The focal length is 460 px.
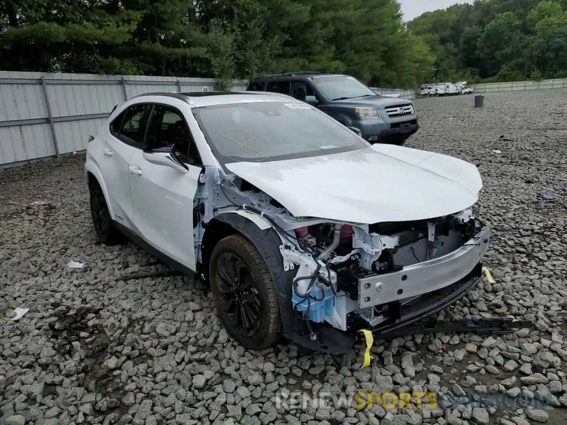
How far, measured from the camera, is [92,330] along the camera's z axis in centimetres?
362

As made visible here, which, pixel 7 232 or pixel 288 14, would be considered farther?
pixel 288 14

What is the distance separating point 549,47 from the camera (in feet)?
230

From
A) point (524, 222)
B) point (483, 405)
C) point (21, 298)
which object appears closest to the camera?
point (483, 405)

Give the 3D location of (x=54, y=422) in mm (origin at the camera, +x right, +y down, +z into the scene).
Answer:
(-1334, 1223, 2676)

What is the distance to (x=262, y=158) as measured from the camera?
3613mm

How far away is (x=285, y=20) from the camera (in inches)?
828

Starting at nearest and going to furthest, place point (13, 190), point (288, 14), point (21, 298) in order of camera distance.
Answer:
point (21, 298), point (13, 190), point (288, 14)

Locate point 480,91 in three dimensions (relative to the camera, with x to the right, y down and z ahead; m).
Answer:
(24.02, -14.70, 55.88)

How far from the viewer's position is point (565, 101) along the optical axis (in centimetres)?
2288

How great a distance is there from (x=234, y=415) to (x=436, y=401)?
1184mm

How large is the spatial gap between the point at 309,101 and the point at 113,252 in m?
6.34

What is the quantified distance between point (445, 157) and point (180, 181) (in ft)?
7.75

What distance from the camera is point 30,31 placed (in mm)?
10117

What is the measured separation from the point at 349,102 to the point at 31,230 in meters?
6.72

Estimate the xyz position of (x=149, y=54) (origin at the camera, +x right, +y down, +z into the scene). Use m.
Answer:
(-4.38, -5.16, 14.95)

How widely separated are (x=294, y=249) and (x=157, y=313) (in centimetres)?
160

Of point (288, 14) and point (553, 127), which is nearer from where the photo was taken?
point (553, 127)

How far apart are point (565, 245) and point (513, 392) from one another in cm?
266

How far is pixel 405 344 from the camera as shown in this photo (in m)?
3.23

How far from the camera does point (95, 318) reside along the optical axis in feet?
12.4

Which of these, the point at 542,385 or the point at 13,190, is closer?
the point at 542,385

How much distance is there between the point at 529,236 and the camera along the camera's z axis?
200 inches
